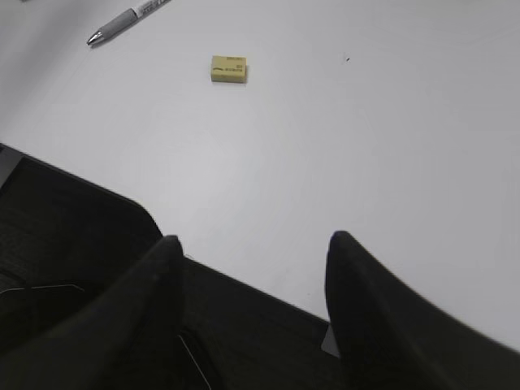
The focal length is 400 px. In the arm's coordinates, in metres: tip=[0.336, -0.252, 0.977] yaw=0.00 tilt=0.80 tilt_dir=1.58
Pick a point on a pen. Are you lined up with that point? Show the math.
Pen: at (134, 14)
Spot straight below the gripper: (255, 329)
Offset right in the picture ≈ -0.116 m
Offset up in the picture ≈ 0.275 m
Picture right, in the arm's axes = (cos(yaw), sin(yaw)) = (cos(0.00), sin(0.00)) = (1.000, 0.000)
Picture up, in the arm's axes = (-sin(yaw), cos(yaw)) = (0.000, 1.000)
Move = offset right * picture right + offset up * picture up = -0.116 * (1.000, 0.000) + 0.275 * (0.000, 1.000) = (-0.116, 0.275) m
Target = tip + move = (0.336, -0.252) + (-0.116, 0.275) = (0.220, 0.023) m
Length of the move = sqrt((-0.116)^2 + 0.275^2) = 0.298 m
Lined up (within 0.02 m)? 0.298 >= 0.02, so no
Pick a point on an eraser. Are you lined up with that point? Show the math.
Eraser: at (228, 69)
Spot straight below the gripper: (255, 329)
Offset right in the picture ≈ -0.023 m
Offset up in the picture ≈ 0.207 m
Picture right, in the arm's axes = (cos(yaw), sin(yaw)) = (cos(0.00), sin(0.00)) = (1.000, 0.000)
Picture up, in the arm's axes = (-sin(yaw), cos(yaw)) = (0.000, 1.000)
Move = offset right * picture right + offset up * picture up = -0.023 * (1.000, 0.000) + 0.207 * (0.000, 1.000) = (-0.023, 0.207) m
Target = tip + move = (0.336, -0.252) + (-0.023, 0.207) = (0.313, -0.045) m
Length of the move = sqrt((-0.023)^2 + 0.207^2) = 0.208 m
Lined up (within 0.02 m)? 0.208 >= 0.02, so no
